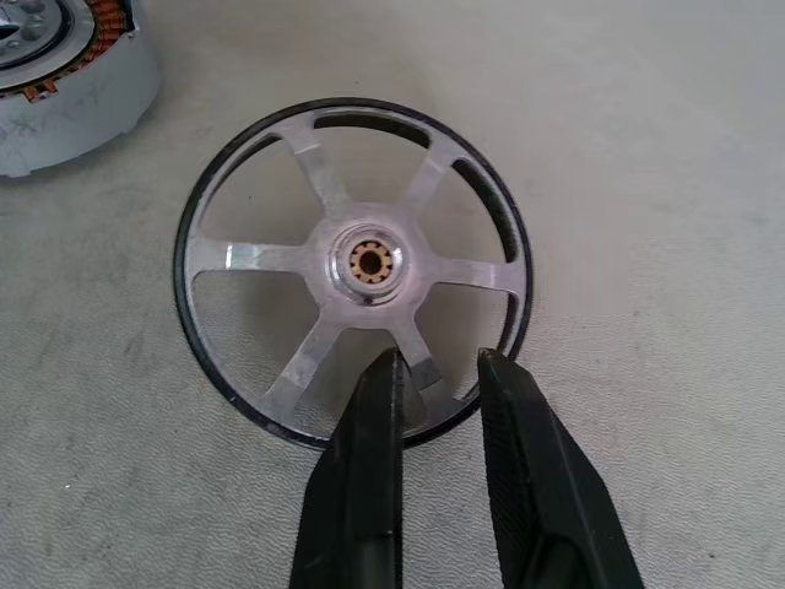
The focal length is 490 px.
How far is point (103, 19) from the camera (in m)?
0.153
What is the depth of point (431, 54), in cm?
19.1
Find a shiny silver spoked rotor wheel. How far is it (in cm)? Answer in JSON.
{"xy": [369, 266], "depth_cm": 9.9}
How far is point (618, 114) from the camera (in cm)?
18.4
